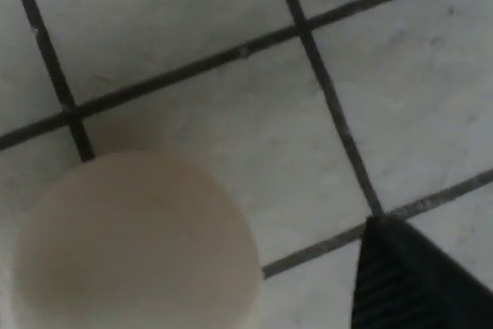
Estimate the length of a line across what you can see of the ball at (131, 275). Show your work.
Real size ≈ 3.9 cm
Opposite edges: (14, 275), (260, 275)
Size in pixels = 260 - 14 = 246 px
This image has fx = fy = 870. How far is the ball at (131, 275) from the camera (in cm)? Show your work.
Depth = focal length * real size / size in pixels = 870 * 3.9 / 246 = 13.8 cm
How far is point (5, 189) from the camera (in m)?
0.157
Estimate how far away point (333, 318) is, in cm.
16.3
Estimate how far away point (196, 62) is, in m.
0.165
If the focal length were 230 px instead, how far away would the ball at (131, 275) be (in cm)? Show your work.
Depth = focal length * real size / size in pixels = 230 * 3.9 / 246 = 3.6 cm
